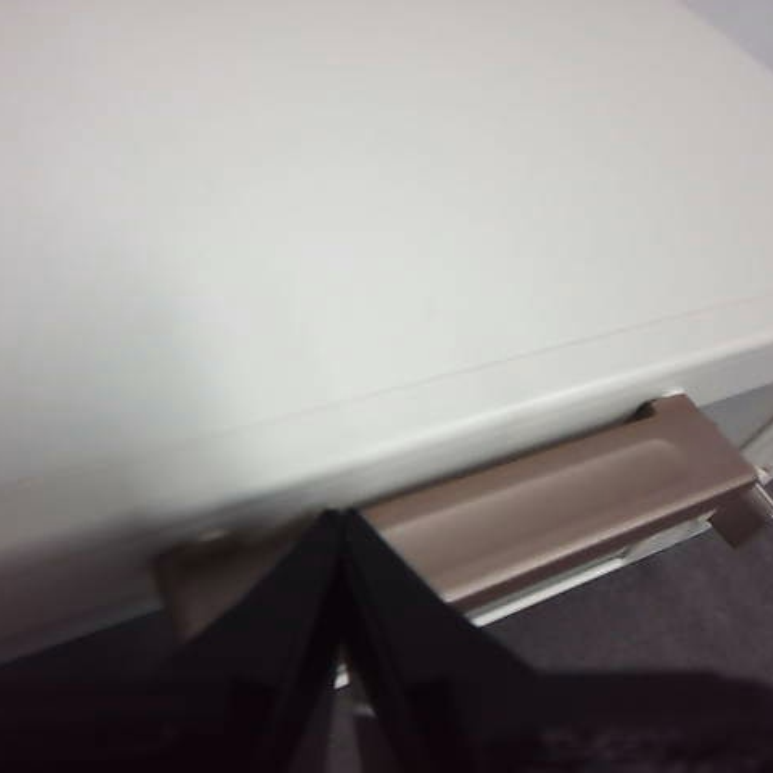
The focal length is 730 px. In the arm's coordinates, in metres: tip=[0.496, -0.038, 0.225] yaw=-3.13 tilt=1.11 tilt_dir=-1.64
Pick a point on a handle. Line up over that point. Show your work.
Handle: pixel (570, 501)
Going straight down, the gripper lands at: (345, 563)
Gap right in the picture: about 0.050 m
Gap up in the picture: about 0.025 m
Picture right, in the arm's axes = (cos(yaw), sin(yaw)) = (cos(-3.13), sin(-3.13)) = (-1.000, -0.012)
Picture up, in the arm's axes = (-sin(yaw), cos(yaw)) = (0.012, -1.000)
Move = gap right * picture right + gap up * picture up = 0.050 * (-1.000, -0.012) + 0.025 * (0.012, -1.000) = (-0.050, -0.026) m
New position = tip + move = (0.496, -0.038) + (-0.050, -0.026) = (0.446, -0.064) m
Length of the move = sqrt((-0.050)^2 + (-0.026)^2) = 0.056 m
Already lined up (within 0.02 m)? 0.056 >= 0.02, so no
